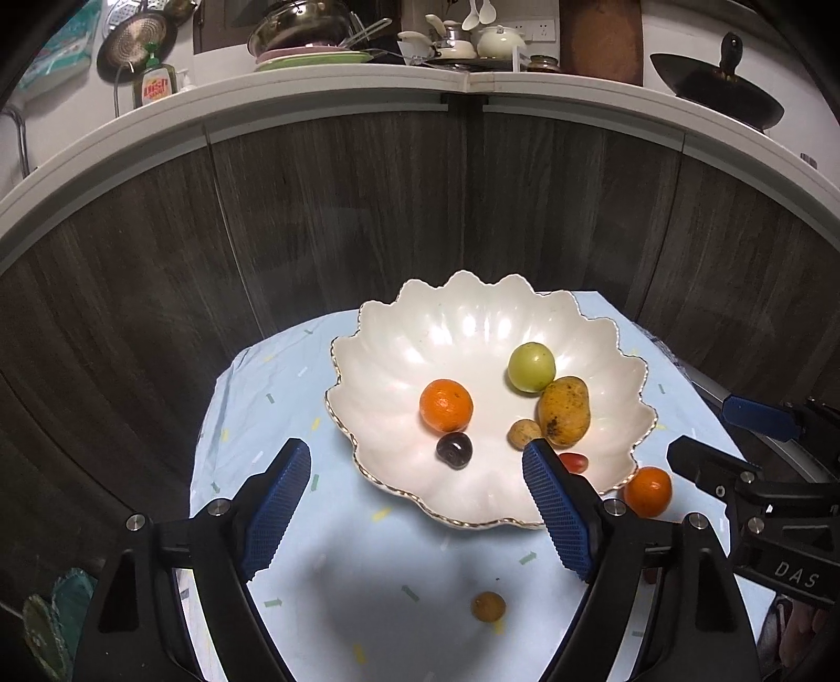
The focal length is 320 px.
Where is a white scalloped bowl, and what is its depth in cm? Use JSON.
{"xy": [459, 330], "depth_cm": 35.8}
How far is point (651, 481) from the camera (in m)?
0.189
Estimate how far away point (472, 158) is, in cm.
51.6
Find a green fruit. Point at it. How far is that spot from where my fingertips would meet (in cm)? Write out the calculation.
Where the fingertips would meet: pixel (415, 440), depth ~ 13.1 cm
Green fruit: pixel (532, 368), depth ~ 28.2 cm
Forward = object depth - fingertip depth = 28.2 - 13.1 = 15.1 cm
Right of the fingertips ~ 10.6 cm
Down from the fingertips ~ -2.4 cm
Total distance = sqrt(forward**2 + right**2 + down**2) = sqrt(15.1**2 + 10.6**2 + (-2.4)**2) = 18.6 cm
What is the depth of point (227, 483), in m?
0.236
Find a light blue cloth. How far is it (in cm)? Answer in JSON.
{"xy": [368, 588], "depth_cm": 18.4}
